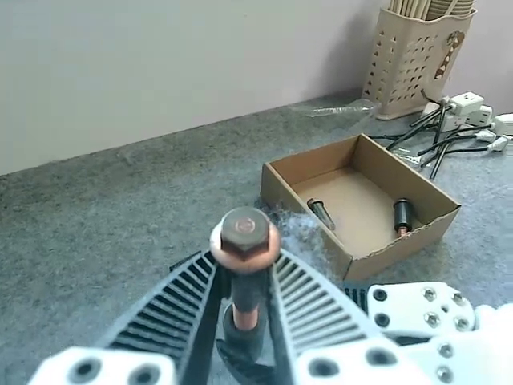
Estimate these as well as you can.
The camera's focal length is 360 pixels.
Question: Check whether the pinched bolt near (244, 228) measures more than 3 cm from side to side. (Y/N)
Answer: N

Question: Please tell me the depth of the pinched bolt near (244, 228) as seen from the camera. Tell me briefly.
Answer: 11.3 cm from the camera.

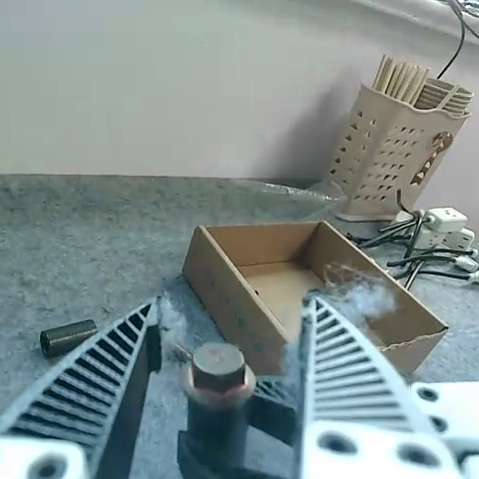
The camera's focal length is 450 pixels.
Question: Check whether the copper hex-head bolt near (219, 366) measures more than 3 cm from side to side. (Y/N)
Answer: N

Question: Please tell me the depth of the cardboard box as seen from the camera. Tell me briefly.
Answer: 33.6 cm from the camera.

